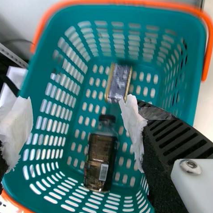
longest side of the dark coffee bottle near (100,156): 16.5 cm
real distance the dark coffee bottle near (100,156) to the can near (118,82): 17.7 cm
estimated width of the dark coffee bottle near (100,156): 5.9 cm
